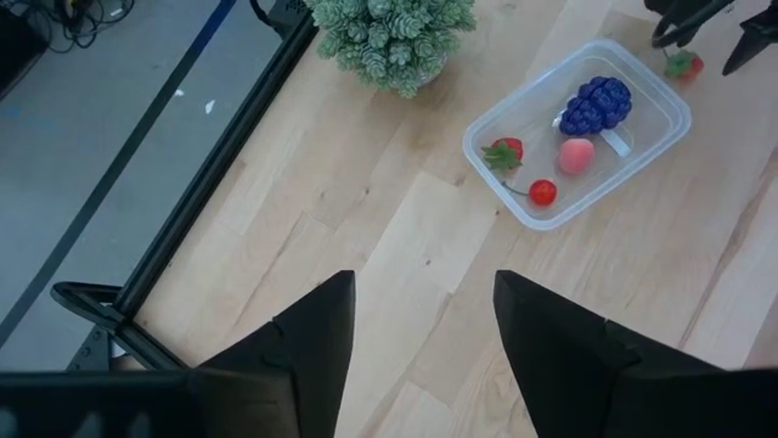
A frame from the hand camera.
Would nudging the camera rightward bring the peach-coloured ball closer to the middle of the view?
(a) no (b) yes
b

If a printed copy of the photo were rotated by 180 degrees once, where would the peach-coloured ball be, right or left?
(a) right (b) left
b

